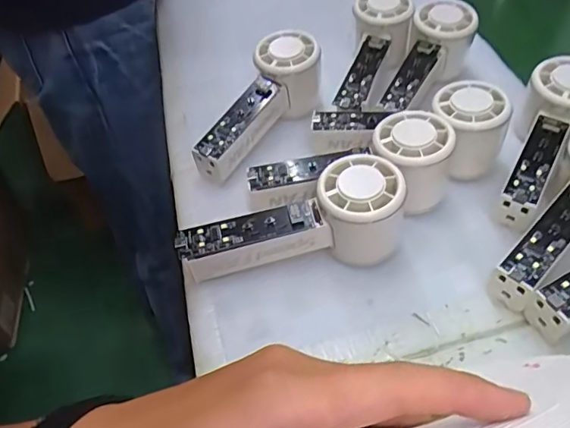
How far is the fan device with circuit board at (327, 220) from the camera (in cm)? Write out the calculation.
Edges: (192, 280), (406, 182)
True size ~ 16.1 cm
Size in the image = sqrt((406 - 192)**2 + (280 - 182)**2) = 235 px
Focal length ~ 510 px
Distance = focal length * true size / size in the image = 510 * 16.1 / 235 = 34.9 cm
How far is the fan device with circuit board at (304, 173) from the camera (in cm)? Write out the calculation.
Edges: (247, 169), (446, 175)
True size ~ 14.7 cm
Size in the image = sqrt((446 - 247)**2 + (175 - 169)**2) = 199 px
Distance = focal length * true size / size in the image = 510 * 14.7 / 199 = 37.7 cm
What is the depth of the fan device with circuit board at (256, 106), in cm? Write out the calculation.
Edges: (311, 35), (218, 183)
True size ~ 15.0 cm
Size in the image = sqrt((311 - 218)**2 + (183 - 35)**2) = 175 px
Distance = focal length * true size / size in the image = 510 * 15.0 / 175 = 43.7 cm
